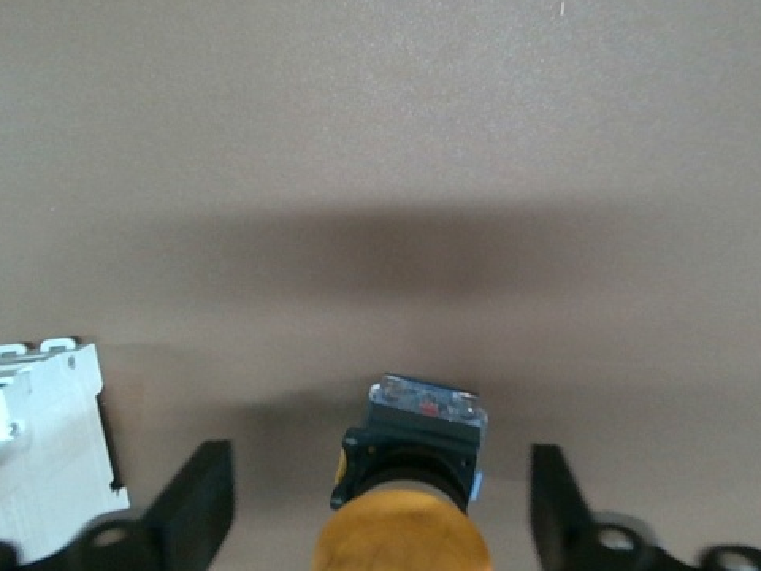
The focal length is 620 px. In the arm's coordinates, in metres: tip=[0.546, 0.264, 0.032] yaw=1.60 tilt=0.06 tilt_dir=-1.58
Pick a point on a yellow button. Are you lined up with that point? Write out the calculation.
Yellow button: pixel (398, 560)
Where the gripper would land: (386, 468)
Offset right in the image ≈ 0.007 m
Offset up in the image ≈ -0.001 m
Image right, in the arm's axes = (cos(yaw), sin(yaw)) = (cos(1.60), sin(1.60)) = (-0.029, 1.000)
Image up, in the arm's axes = (-sin(yaw), cos(yaw)) = (-1.000, -0.029)
Move = offset right · image right + offset up · image up = 0.007 · (-0.029, 1.000) + (-0.001) · (-1.000, -0.029) = (0.001, 0.007) m
New position = tip + move = (0.546, 0.264) + (0.001, 0.007) = (0.547, 0.271) m
Distance to move = √(0.001² + 0.007²) = 0.007 m
Lined up (within 0.02 m)? 0.007 < 0.02, so yes
